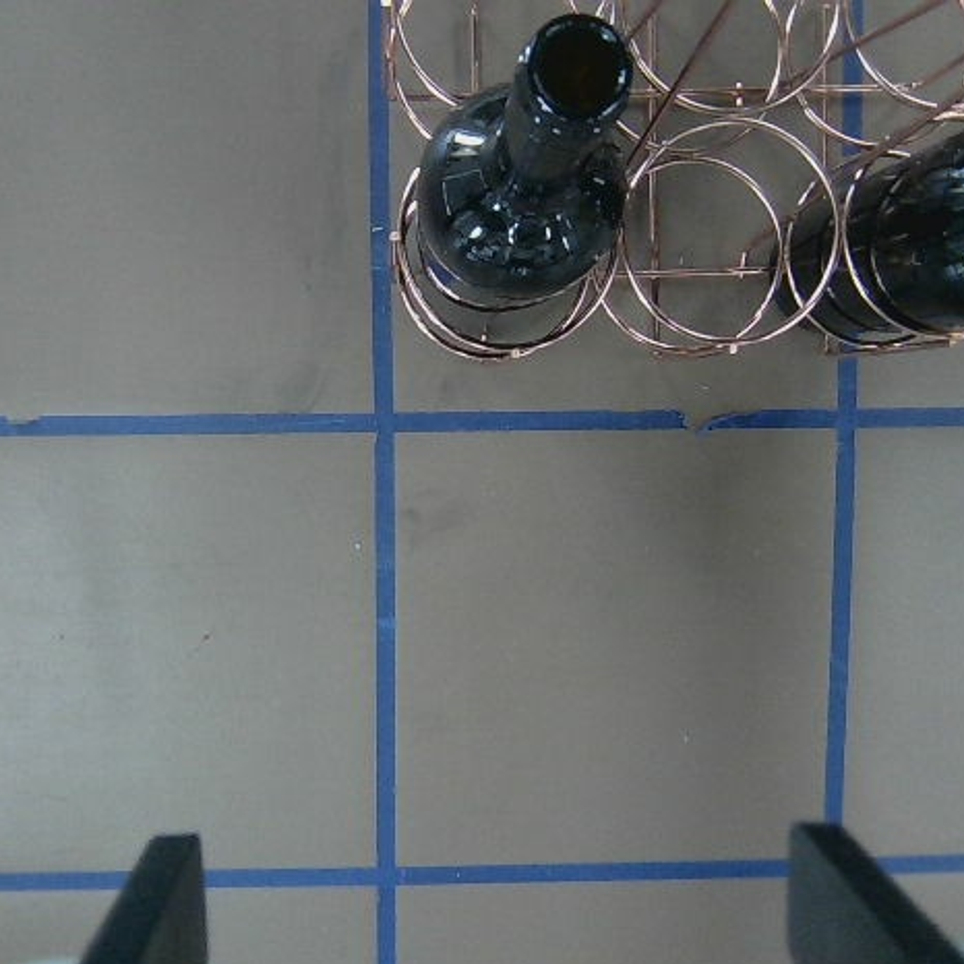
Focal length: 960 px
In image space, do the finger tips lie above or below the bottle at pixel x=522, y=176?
Below.
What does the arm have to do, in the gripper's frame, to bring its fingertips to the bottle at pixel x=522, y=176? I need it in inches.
right by 0.7 / up by 5.6 / forward by 5.3
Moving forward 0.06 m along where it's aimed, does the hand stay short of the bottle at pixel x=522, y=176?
Yes.
